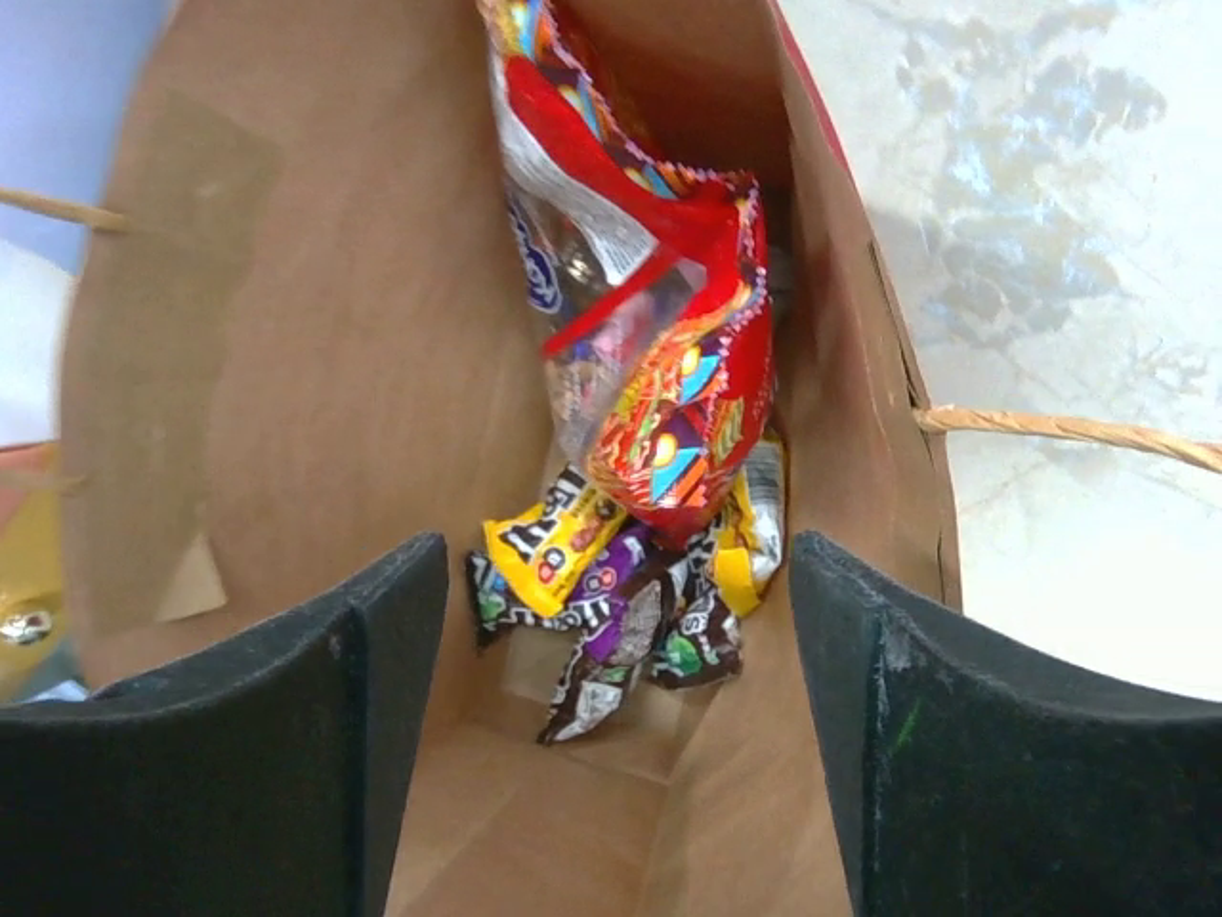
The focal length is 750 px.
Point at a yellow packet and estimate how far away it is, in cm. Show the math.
Pixel: (749, 553)
Endpoints: (729, 607), (782, 447)
Size in the image = sqrt((782 - 729)^2 + (607 - 447)^2) = 169 px
Physical size: about 8.1 cm
Distance = focal length * physical size / size in the image = 750 * 8.1 / 169 = 35.9 cm
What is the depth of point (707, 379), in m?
0.192
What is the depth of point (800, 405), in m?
0.355
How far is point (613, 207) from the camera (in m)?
0.239
